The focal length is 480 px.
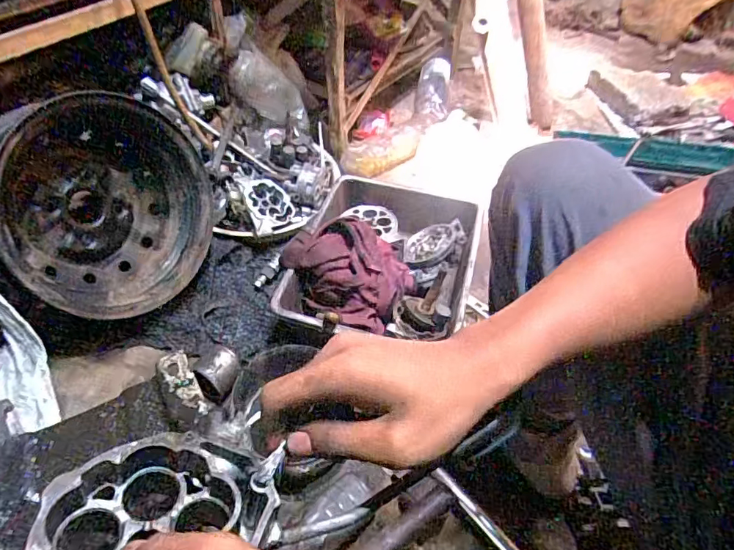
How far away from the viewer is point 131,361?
2.662 ft

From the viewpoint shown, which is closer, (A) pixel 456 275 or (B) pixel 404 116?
(A) pixel 456 275

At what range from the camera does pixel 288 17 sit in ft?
3.326

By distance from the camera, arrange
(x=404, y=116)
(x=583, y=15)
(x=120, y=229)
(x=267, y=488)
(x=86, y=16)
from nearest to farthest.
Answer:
(x=267, y=488) < (x=86, y=16) < (x=120, y=229) < (x=404, y=116) < (x=583, y=15)

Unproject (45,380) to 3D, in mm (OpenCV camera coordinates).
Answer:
(-477, 156, 690)

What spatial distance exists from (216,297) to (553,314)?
0.718 metres

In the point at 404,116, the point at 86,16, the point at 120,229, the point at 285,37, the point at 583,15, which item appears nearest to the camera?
the point at 86,16

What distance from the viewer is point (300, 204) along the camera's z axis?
1001 millimetres

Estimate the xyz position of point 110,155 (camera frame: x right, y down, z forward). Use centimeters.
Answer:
(-45.4, -21.1, 82.8)

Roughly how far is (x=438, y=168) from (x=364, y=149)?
651 millimetres

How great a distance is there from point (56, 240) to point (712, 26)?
2.135 m

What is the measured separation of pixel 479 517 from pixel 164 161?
30.47 inches

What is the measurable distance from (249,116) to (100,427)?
0.909m

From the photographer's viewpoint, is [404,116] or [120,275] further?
[404,116]

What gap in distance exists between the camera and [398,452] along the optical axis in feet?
0.819

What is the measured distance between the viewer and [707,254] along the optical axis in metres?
0.329

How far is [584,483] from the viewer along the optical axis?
2.234 ft

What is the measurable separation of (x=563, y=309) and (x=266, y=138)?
3.150 feet

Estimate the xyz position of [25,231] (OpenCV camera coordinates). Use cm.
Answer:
(-56.0, -7.2, 76.2)

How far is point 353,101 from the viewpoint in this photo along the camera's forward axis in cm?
113.7

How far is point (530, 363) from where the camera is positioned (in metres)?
0.290

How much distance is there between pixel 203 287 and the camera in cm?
92.3

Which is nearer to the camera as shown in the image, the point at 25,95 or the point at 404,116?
the point at 25,95
